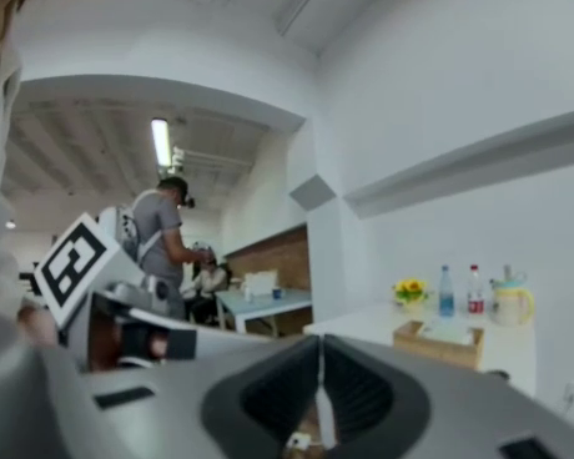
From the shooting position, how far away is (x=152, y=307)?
147 millimetres

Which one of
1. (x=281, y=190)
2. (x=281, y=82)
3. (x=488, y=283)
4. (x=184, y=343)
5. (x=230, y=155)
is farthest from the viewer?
(x=230, y=155)

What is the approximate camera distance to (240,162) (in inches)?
127.04

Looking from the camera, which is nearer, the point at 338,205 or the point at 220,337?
the point at 220,337

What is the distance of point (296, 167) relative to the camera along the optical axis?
1.410 m

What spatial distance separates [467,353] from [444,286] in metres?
0.456

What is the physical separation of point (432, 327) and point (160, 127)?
319.1 cm

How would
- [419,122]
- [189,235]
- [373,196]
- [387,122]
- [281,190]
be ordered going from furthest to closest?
[189,235] > [281,190] > [373,196] > [387,122] > [419,122]

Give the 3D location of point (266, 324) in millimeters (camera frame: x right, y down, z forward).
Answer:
(-357, 1493, 2769)

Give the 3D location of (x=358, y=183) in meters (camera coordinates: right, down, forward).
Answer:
(0.426, -0.282, 1.073)

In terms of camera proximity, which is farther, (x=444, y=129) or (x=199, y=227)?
(x=199, y=227)

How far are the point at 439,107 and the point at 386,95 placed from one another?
372 millimetres

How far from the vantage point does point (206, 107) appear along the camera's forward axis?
121.6 cm

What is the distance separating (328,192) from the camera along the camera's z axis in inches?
48.55

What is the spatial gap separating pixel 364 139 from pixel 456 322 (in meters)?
1.087

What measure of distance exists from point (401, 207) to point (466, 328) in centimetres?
78.5

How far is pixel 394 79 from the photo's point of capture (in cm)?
83.6

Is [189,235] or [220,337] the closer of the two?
[220,337]

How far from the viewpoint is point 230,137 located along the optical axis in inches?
115.42

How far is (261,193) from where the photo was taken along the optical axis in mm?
2766

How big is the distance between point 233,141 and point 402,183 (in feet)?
9.401

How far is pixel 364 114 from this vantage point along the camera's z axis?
104.3 centimetres

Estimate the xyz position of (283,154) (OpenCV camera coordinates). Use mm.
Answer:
(-51, -902, 2207)
